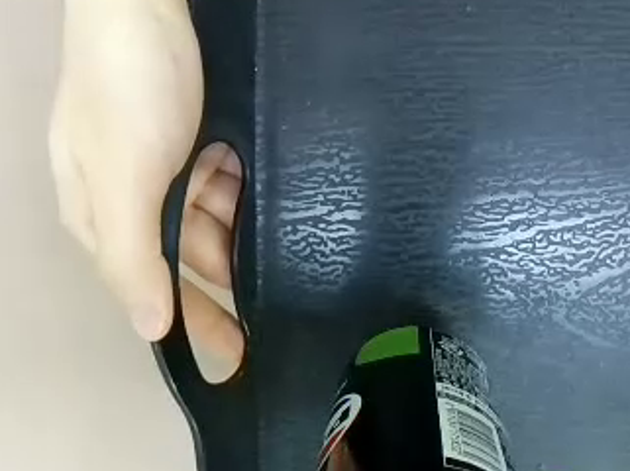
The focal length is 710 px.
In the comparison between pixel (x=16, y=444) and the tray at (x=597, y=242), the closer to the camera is the tray at (x=597, y=242).
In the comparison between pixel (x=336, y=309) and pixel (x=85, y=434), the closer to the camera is pixel (x=336, y=309).
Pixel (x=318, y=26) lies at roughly 10.1 inches from the camera.
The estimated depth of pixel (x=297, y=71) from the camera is 10.2 inches.
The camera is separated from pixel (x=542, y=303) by 10.4 inches.
